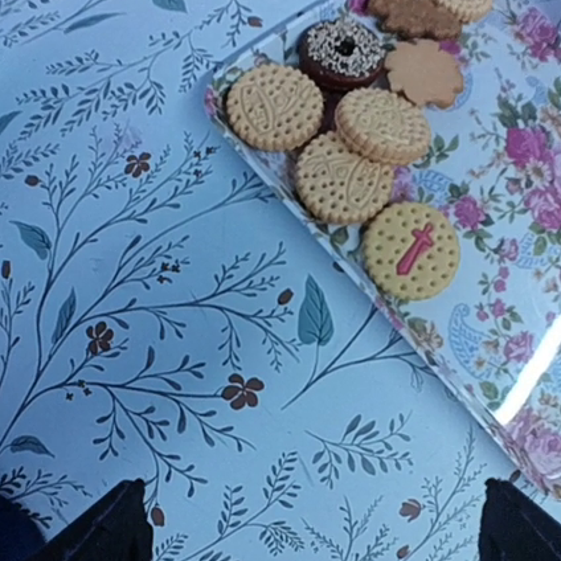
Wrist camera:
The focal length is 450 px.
From the camera's view, if the gripper moved a little leftward, would the space between it and the brown cookie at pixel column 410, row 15 get larger or smaller?
Answer:
larger
Does the right half of the photo contain less or more of the brown cookie than the left half?
Answer:
more
